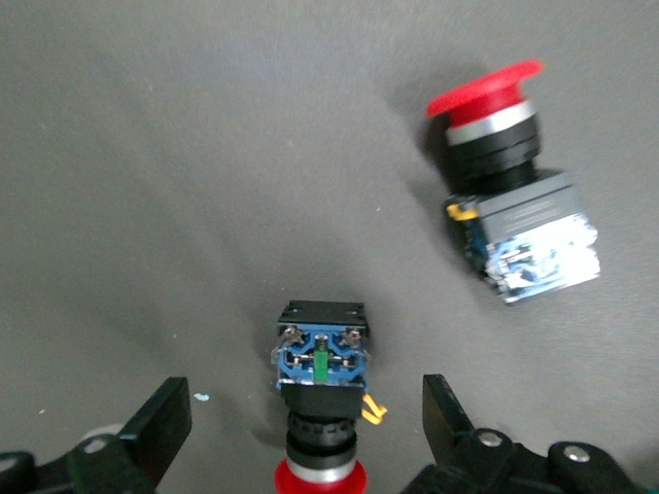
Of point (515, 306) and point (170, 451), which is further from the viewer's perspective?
point (515, 306)

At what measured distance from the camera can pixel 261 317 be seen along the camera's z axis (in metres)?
0.18

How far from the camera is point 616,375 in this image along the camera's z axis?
0.17 meters

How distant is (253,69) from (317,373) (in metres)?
0.12

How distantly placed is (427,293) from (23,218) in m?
0.18

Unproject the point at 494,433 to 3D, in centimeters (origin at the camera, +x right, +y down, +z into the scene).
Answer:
(4.3, 4.8, 10.5)

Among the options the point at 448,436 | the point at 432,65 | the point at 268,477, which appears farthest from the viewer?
the point at 268,477

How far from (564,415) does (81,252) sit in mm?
226

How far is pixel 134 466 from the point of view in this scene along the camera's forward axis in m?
0.09

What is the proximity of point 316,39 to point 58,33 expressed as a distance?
0.339 feet

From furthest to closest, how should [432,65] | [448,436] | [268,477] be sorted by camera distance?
[268,477] > [432,65] > [448,436]

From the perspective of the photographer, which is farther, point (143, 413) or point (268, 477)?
point (268, 477)

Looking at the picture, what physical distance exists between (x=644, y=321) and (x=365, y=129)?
0.467 feet

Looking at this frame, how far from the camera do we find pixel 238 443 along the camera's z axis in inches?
7.42

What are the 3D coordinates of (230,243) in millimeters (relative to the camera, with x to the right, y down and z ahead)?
(-44, -3, 171)

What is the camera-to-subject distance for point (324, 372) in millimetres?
148

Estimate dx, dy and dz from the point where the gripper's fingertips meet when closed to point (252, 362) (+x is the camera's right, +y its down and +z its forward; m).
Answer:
(-0.026, -0.012, 0.016)

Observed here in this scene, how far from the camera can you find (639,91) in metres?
0.15

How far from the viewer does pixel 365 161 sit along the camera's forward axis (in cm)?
16.1

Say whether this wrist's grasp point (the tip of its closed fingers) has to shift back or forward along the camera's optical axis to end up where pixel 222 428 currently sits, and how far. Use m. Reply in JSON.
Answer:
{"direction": "forward", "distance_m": 0.023}

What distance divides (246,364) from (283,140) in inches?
3.94

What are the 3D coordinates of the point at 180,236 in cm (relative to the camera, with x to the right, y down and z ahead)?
(-6.5, -0.7, 17.1)

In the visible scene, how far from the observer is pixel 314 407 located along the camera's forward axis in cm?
15.0

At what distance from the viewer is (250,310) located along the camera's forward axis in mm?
176

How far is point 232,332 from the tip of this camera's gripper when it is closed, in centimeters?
4.5

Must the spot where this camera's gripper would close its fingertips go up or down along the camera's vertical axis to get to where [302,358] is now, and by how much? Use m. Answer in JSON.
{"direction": "up", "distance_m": 0.022}

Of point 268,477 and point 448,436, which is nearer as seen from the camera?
point 448,436
